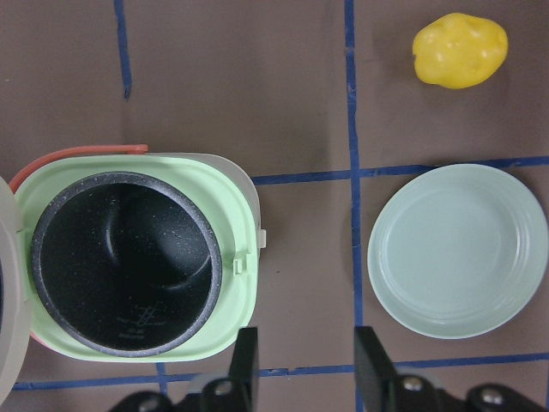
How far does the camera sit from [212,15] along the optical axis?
42.0 centimetres

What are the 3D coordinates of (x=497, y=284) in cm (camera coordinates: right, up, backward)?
(25.2, -9.4, -45.9)

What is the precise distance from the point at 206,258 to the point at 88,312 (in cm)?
12.5

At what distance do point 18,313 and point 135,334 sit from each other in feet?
0.27

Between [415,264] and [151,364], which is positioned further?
[151,364]

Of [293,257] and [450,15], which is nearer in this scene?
[450,15]

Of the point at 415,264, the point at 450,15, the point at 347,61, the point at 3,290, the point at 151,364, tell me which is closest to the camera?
the point at 3,290

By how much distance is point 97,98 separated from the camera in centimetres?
43.6

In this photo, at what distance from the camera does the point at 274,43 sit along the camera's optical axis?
1.392 feet

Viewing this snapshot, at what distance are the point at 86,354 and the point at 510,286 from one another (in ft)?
1.45

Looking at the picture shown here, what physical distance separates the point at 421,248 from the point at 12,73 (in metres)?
0.49

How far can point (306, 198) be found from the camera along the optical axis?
0.45 m

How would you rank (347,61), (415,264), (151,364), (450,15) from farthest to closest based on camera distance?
(151,364) → (415,264) → (347,61) → (450,15)

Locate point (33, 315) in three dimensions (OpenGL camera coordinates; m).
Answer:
(-0.181, -0.082, -0.290)

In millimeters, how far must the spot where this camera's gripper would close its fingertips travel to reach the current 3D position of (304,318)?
330

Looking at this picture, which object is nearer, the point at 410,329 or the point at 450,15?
the point at 450,15

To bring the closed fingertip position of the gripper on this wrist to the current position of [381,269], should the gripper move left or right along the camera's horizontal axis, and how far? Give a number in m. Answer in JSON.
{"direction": "right", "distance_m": 0.105}

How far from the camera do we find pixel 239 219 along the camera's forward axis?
0.28 metres

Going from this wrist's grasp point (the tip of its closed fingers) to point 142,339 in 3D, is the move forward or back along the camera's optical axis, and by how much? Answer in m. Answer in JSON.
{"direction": "forward", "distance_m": 0.142}

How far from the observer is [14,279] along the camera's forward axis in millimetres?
276

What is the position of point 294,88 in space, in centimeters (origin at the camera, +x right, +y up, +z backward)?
(1.6, 12.5, -43.2)

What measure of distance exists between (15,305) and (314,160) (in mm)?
305

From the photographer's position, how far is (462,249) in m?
0.45

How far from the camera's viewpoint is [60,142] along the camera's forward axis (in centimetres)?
44.5

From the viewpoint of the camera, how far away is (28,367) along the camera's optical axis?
49.6cm

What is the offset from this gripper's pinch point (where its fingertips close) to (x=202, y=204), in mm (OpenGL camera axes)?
(-64, 59, -110)

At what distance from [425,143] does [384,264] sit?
14.3 cm
